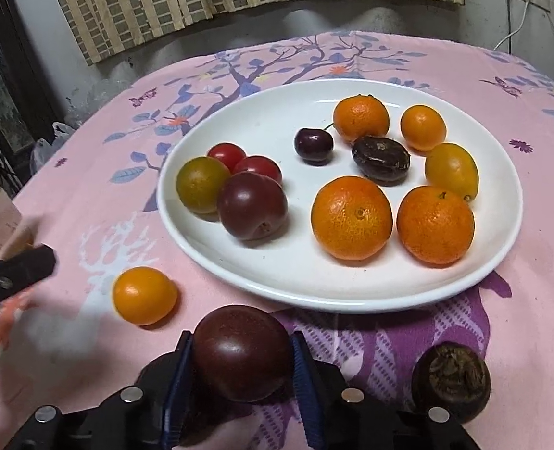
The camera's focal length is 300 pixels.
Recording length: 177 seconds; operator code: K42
Prompt: Compare the depth of the loose small orange fruit at (x=144, y=294) and the dark purple plum at (x=242, y=352); which is closer to the camera? Reply in plain English.
Response: The dark purple plum is closer.

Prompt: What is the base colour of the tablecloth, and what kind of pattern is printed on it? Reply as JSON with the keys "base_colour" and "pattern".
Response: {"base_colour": "pink", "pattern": "branches with leaves and flowers"}

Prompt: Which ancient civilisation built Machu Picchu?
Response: The Inca

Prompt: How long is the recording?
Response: 177 seconds

Prompt: For this image, is the dark brown round fruit at (x=450, y=384) less than 60 millimetres away from the camera?
Response: no

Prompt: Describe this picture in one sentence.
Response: A white dish of small round fruits in orange, red, green and dark colours sits on a patterned table covering, with a few more pieces lying outside it and a black gripper in the foreground.

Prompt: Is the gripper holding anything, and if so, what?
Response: Yes, it has a dark reddish-brown round fruit between its jaws.

